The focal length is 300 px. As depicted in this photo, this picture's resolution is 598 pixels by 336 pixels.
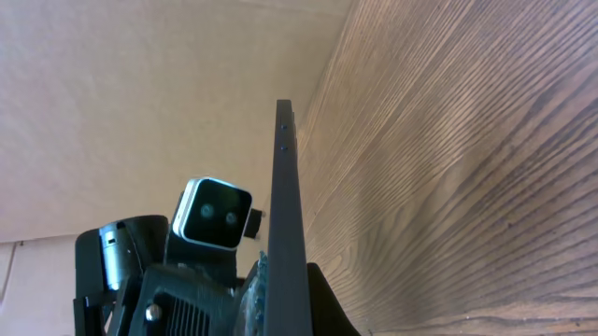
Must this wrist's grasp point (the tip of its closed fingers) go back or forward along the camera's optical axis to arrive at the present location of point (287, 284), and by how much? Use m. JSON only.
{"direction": "back", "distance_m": 0.026}

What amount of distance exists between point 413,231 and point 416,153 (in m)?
0.087

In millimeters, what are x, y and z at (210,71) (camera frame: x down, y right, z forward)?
(-137, -123, 435)

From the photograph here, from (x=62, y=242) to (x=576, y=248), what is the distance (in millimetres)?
1077

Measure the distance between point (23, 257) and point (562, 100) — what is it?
3.700ft

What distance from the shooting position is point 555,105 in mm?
201

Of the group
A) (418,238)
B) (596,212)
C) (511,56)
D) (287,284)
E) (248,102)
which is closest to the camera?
(287,284)

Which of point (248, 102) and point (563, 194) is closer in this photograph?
point (563, 194)

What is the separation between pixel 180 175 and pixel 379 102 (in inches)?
17.80

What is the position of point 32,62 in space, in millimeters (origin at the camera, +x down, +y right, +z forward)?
(-126, -318, 362)

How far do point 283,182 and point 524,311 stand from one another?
250mm

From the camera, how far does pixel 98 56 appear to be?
0.375 meters

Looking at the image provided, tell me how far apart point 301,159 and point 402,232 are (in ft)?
0.965

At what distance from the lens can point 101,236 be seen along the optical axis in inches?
8.97

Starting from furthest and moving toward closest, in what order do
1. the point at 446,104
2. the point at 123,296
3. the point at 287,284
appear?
1. the point at 446,104
2. the point at 123,296
3. the point at 287,284

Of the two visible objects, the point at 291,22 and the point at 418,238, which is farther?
the point at 291,22

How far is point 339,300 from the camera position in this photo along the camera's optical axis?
1.696ft

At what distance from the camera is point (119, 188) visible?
623 mm

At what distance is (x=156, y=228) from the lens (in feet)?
0.807

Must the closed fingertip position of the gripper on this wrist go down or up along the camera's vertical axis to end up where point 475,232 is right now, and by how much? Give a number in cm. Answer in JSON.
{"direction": "down", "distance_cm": 2.4}

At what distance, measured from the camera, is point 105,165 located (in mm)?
555

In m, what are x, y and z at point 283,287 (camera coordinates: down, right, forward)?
(0.027, -0.003, 0.068)

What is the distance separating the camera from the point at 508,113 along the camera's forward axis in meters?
0.230

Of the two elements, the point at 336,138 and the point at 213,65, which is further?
the point at 336,138

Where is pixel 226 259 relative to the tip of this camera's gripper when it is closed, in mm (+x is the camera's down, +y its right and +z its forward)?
(26, -45, 103)

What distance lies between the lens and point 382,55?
356mm

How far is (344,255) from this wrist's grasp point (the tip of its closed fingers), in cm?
41.2
